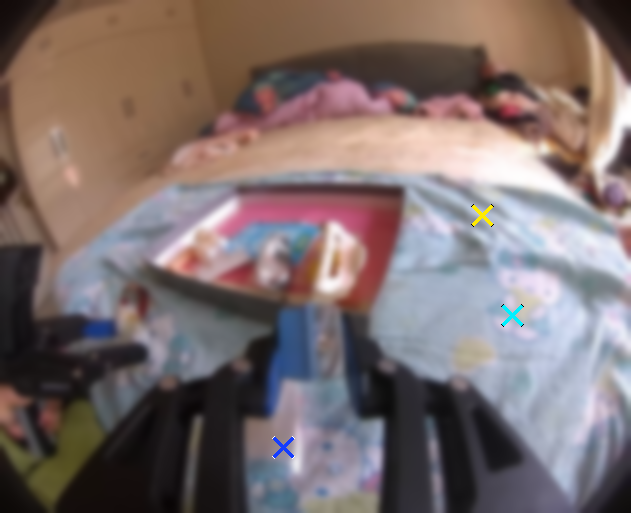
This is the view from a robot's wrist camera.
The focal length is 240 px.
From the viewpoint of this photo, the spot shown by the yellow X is 278 mm away.
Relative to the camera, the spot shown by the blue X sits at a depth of 125 mm.
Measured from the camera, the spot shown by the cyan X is 151 mm away.
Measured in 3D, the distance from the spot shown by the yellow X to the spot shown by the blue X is 355 mm.
